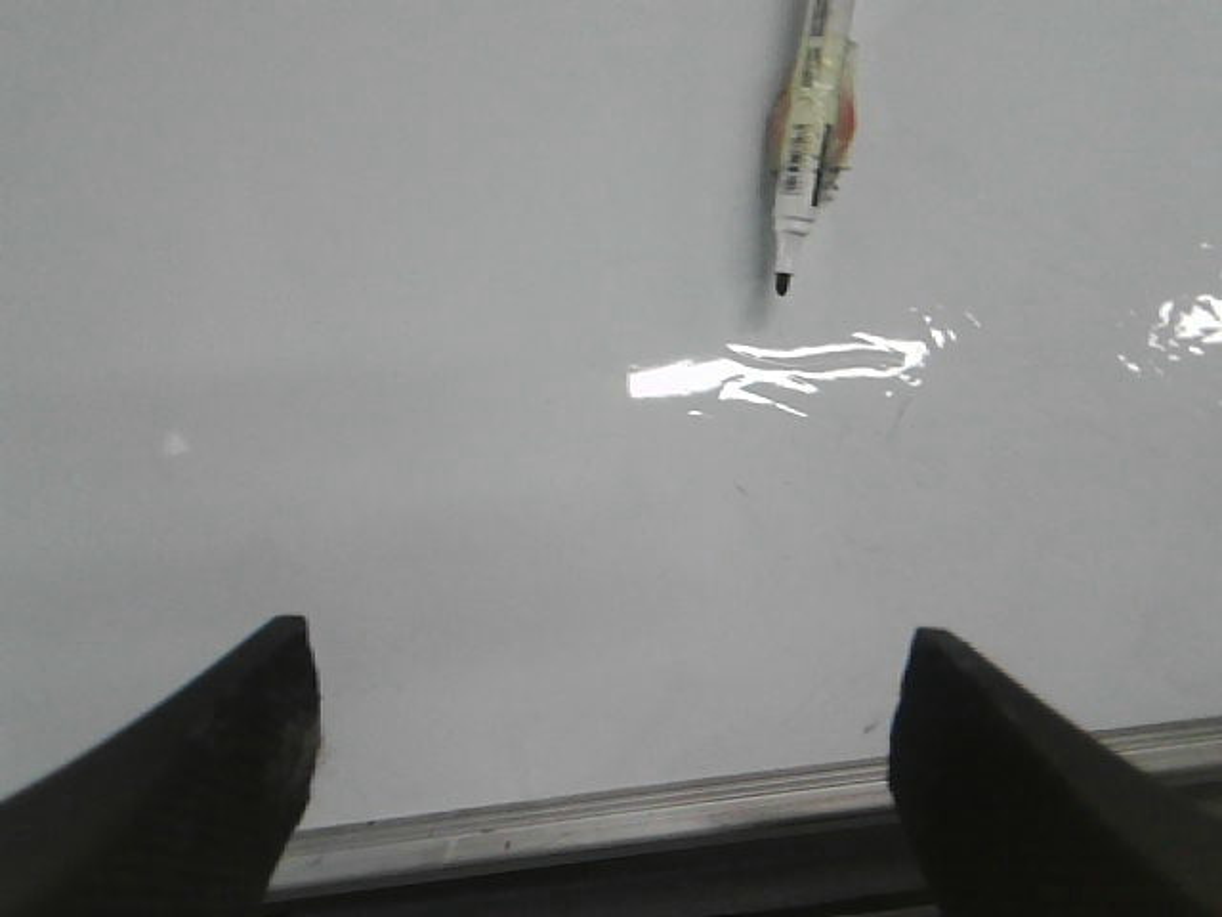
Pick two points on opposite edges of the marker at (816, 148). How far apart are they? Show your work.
Physical span ≈ 2.6 cm
Opposite edges: (772, 148), (846, 148)
Span in the image = 846 − 772 = 74 px
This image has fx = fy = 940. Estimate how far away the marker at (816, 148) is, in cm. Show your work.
Distance = focal length × physical span / span in the image = 940 × 2.6 / 74 = 33.0 cm
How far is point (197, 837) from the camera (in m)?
0.08
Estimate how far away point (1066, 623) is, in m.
0.35
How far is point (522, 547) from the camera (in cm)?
33.9
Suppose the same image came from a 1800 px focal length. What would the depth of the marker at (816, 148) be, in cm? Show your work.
Distance = focal length × physical span / span in the image = 1800 × 2.6 / 74 = 63.2 cm
